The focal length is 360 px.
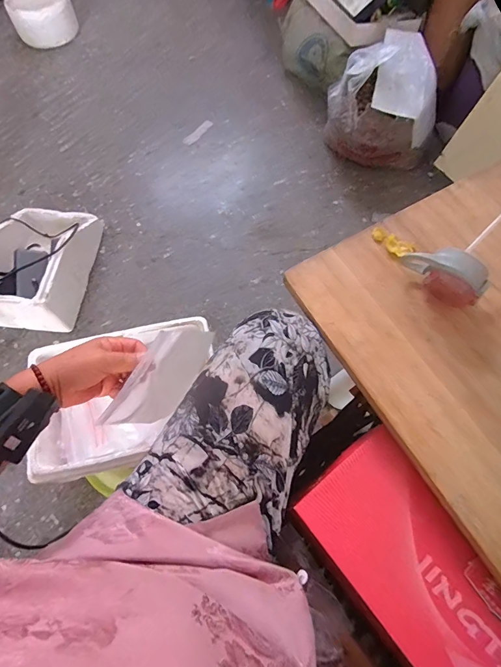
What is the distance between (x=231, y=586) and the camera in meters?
0.327

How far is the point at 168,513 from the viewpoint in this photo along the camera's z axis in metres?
0.378

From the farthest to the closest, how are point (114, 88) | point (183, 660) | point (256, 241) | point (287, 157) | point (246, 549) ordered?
point (114, 88), point (287, 157), point (256, 241), point (246, 549), point (183, 660)

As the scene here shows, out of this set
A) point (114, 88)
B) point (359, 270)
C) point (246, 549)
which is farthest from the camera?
point (114, 88)

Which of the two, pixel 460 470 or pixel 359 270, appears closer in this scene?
pixel 460 470

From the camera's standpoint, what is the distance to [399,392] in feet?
1.447

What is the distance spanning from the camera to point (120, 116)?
1.263m

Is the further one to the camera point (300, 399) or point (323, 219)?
point (323, 219)

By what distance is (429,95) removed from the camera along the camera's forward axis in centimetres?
102.8

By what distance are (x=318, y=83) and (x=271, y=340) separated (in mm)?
1248

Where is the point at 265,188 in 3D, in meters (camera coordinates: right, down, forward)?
(0.046, -0.460, 1.149)

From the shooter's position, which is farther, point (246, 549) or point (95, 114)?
point (95, 114)

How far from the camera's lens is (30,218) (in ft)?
3.323

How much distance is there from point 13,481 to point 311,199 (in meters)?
1.083

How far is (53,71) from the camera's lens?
138.7 cm

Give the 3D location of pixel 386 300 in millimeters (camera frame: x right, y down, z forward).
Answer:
(185, -45, 494)

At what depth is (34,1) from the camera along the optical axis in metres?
1.430

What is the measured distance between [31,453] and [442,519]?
62.7 cm

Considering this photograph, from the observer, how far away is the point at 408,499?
43.2 centimetres

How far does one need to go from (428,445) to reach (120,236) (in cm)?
95.2

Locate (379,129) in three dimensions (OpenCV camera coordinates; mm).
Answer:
(366, -580, 1033)

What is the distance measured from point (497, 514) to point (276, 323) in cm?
31.8

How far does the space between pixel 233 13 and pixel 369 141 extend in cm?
114.8
